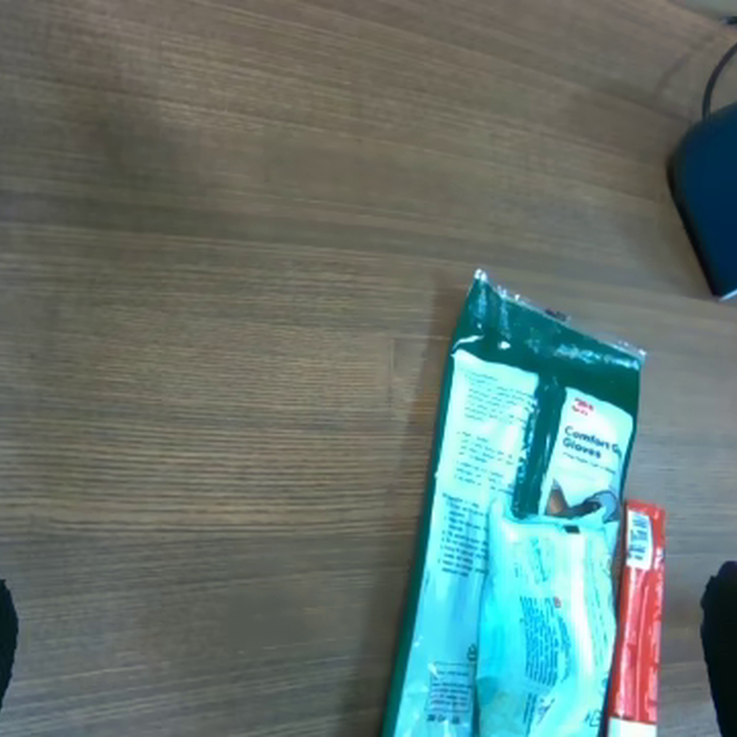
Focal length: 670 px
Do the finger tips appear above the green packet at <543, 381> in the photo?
no

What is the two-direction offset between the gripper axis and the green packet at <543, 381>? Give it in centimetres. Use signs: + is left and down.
[-10.1, 9.7]

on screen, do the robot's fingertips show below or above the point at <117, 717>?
above

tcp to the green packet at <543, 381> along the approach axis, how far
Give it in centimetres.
26.0

